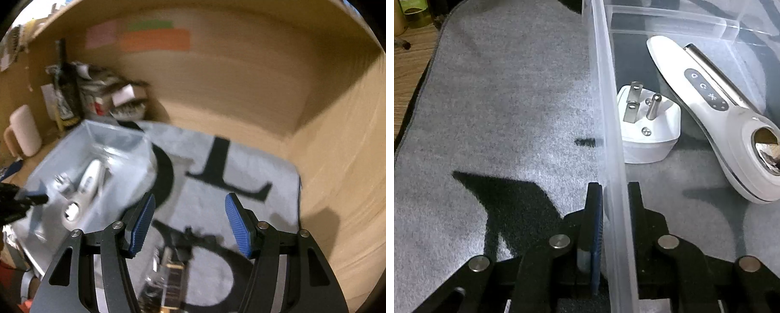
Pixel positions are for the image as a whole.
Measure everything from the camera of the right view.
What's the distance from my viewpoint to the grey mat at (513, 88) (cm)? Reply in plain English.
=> From the lens, the grey mat at (513, 88) is about 18.0 cm away.
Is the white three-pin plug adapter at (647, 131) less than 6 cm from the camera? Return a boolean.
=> false
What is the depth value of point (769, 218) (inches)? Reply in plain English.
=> From the lens, point (769, 218) is about 5.6 in away.
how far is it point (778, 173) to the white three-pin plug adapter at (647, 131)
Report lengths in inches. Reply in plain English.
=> Measured point to point, point (778, 173) and the white three-pin plug adapter at (647, 131) are 3.1 in apart.
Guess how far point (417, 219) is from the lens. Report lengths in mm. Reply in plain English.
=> The estimated depth of point (417, 219) from the camera is 136 mm.
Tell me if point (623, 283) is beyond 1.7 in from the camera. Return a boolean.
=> true
